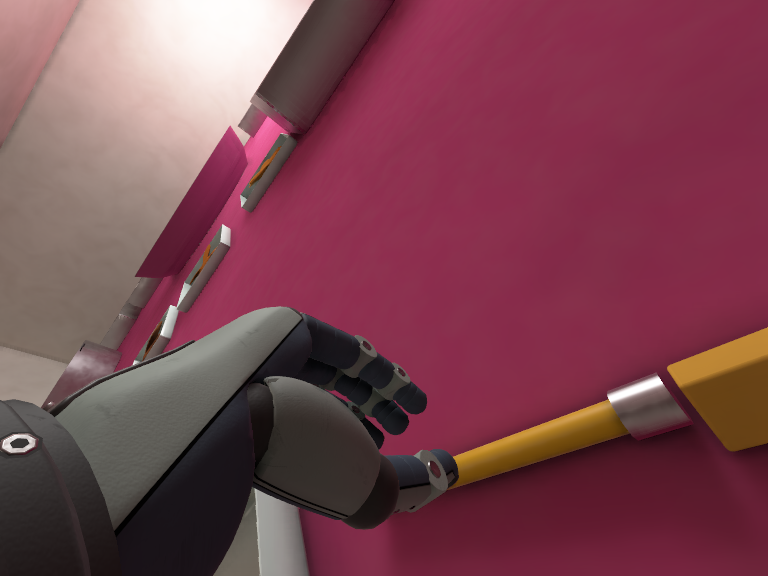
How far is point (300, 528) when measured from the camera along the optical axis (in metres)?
0.329

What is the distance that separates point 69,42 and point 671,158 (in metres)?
5.250

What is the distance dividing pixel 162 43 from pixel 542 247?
5.013 meters

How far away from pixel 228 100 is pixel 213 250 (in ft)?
11.514

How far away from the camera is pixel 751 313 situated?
0.557 feet

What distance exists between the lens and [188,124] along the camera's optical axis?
4070 mm

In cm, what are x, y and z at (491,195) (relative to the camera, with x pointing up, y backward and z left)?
(9.8, -35.7, -11.3)

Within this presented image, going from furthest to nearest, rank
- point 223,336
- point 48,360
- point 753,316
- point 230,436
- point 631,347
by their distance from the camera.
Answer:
point 48,360 → point 631,347 → point 753,316 → point 223,336 → point 230,436

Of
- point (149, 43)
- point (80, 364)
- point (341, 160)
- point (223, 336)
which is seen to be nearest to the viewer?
point (223, 336)

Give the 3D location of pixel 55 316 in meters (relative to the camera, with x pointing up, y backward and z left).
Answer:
(-0.368, -4.370, 4.243)

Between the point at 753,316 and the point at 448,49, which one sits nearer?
the point at 753,316

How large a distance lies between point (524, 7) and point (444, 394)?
22.28 inches

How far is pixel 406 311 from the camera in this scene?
371mm

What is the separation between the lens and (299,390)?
0.080 m

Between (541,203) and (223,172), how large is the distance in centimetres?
260.6

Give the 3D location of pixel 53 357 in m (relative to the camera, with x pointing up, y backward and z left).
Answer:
(-0.936, -4.555, 4.450)

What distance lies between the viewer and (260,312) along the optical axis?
10.9cm

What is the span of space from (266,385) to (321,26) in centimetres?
151.4

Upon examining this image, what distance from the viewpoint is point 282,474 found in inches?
2.85

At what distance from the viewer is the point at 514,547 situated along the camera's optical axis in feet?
0.648

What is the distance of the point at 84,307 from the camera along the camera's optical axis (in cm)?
445.0

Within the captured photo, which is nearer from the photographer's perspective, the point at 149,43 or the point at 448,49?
the point at 448,49

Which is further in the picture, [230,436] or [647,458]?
[647,458]
